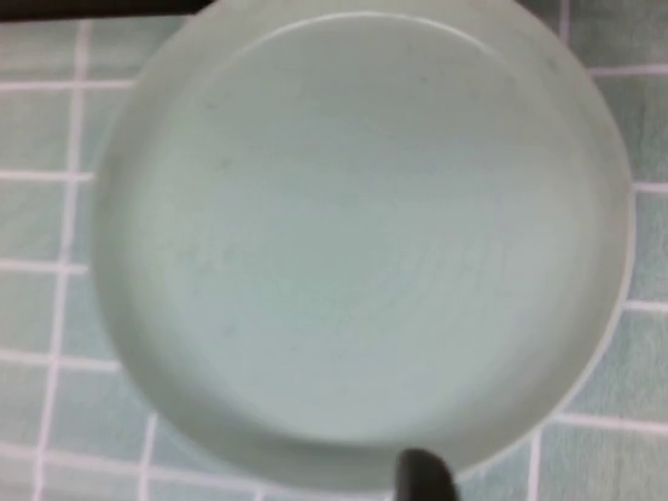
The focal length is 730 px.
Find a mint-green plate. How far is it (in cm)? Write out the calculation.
Pixel: (362, 210)
Edge pixels: (93, 245), (632, 245)
Size in the image = 632 - 93 = 539 px
Physical size ≈ 20.7 cm
Depth = focal length · physical size / size in the image = 730 · 20.7 / 539 = 28.0 cm
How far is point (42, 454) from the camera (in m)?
0.333
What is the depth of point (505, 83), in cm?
27.3
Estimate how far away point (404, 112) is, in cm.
28.5
